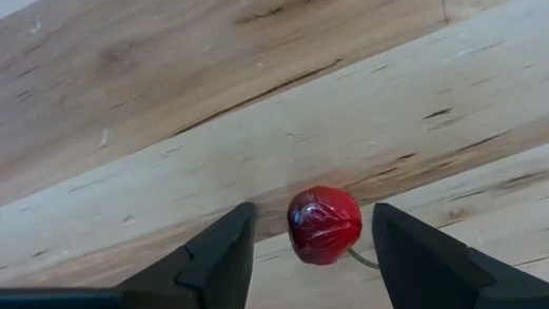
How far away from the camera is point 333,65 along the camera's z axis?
8.9cm

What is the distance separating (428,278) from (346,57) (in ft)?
0.185

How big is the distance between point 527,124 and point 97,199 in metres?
0.131

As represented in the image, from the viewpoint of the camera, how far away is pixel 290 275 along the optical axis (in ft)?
0.395

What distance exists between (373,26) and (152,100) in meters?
0.061

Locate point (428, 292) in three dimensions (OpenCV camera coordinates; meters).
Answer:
(0.033, 0.030, 0.071)

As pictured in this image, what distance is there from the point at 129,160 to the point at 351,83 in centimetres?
6.8

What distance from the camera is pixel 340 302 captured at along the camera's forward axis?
4.94 inches

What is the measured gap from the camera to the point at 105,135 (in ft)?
0.327

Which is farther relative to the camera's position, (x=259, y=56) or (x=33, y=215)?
(x=33, y=215)

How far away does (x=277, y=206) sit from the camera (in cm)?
10.8

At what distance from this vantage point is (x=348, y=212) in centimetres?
9.3

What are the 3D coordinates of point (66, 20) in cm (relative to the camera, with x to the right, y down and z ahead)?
(-5.1, -3.3, 8.7)

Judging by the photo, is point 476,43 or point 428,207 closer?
point 476,43

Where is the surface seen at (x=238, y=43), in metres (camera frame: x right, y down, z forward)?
(-0.009, -0.028, 0.088)

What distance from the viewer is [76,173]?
0.105 m

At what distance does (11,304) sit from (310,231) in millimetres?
68

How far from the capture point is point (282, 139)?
0.098 m

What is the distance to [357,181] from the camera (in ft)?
0.340

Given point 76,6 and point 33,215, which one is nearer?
point 76,6

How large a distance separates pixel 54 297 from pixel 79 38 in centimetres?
7.5
